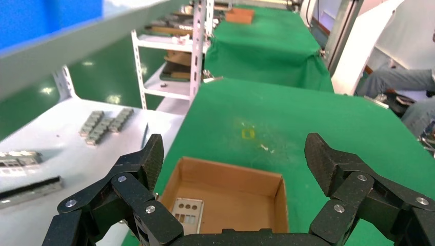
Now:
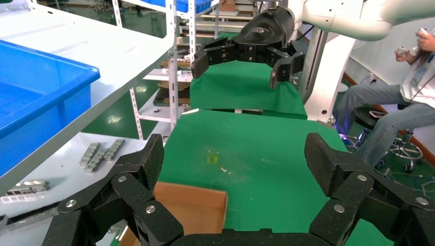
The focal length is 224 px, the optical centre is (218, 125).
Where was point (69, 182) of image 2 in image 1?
[66, 155]
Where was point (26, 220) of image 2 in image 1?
[11, 200]
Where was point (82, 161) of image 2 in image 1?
[83, 131]
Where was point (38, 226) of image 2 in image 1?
[26, 208]
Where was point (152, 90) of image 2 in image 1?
[156, 65]
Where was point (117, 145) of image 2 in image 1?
[125, 115]
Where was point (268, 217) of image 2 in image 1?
hidden
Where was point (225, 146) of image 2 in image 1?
[261, 119]
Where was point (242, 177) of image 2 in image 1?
[290, 157]
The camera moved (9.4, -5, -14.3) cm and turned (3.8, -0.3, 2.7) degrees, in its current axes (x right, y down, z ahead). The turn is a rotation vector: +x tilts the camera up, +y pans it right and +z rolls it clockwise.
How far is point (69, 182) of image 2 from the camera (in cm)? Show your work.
Match in image 1: (66, 155)
Lens distortion: small
Corrected for the turn = (66, 155) rotated by (-3.8, 0.3, -2.7) degrees = (68, 177)
Parallax in y = 177 - 182 = -5 px, too small to triangulate
Estimated depth ≈ 72.8 cm
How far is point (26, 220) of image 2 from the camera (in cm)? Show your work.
Match in image 1: (11, 200)
Lens distortion: small
Corrected for the turn = (11, 200) rotated by (-3.8, 0.3, -2.7) degrees = (12, 226)
Parallax in x = 12 - 26 = -14 px
Pixels from centre = 12 - 218 = -206 px
Depth = (focal length × move right - pixels from centre × move ahead) / parallax = (224 × 9.4 - (-206) × (-14.3)) / (-14) = (2105.6 - 2945.8) / (-14) = -840.2 / (-14) = 60.0 cm
